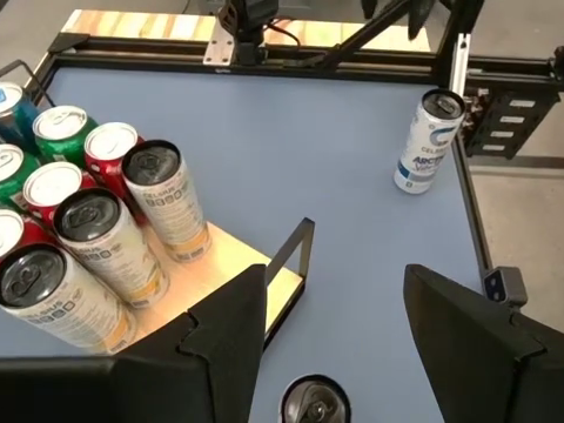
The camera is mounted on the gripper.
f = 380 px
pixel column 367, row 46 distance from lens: 0.730 m
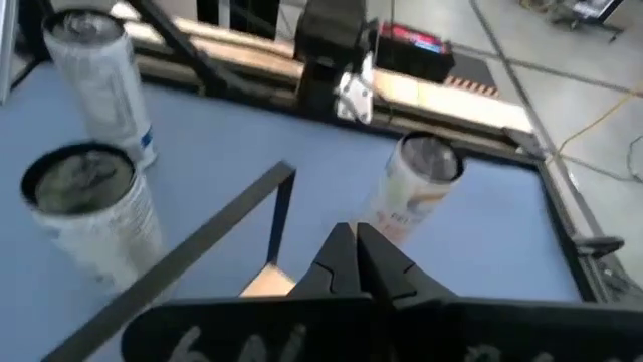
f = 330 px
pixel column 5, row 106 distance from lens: 0.377 m
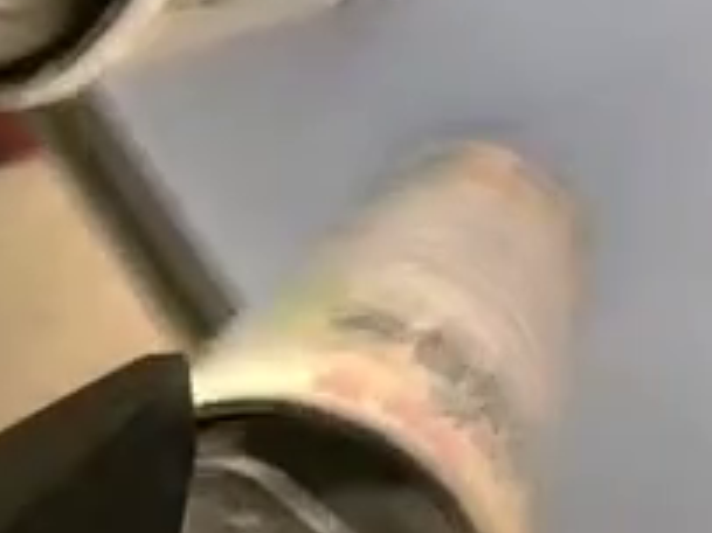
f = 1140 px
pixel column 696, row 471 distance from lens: 0.261 m
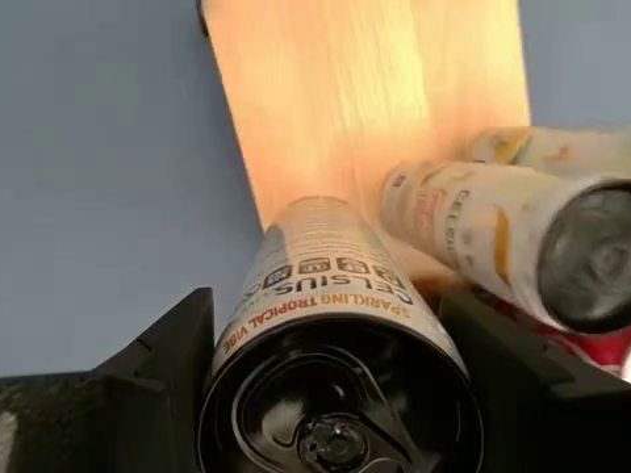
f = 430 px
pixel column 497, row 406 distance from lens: 0.083 m
